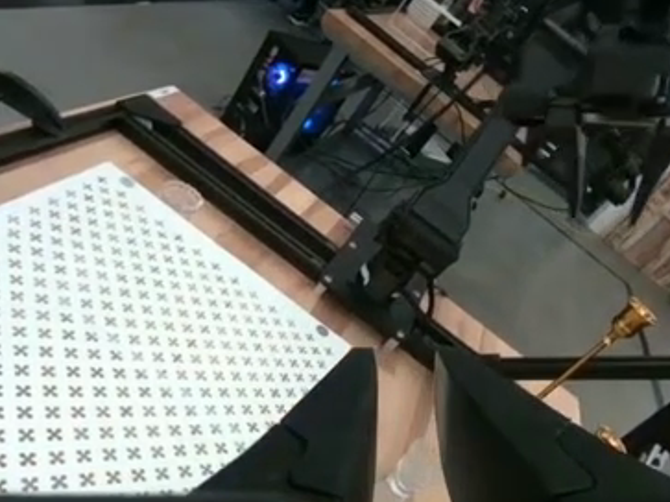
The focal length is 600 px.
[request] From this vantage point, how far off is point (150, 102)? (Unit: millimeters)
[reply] 795 mm.
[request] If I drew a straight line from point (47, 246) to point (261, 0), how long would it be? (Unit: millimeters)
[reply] 4894 mm.
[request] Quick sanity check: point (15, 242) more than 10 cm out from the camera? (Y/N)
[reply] Y.
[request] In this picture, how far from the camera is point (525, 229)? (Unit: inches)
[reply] 173.3 in.
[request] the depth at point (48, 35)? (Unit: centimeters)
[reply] 258.5 cm.
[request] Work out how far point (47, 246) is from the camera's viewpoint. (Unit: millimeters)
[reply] 346 mm.
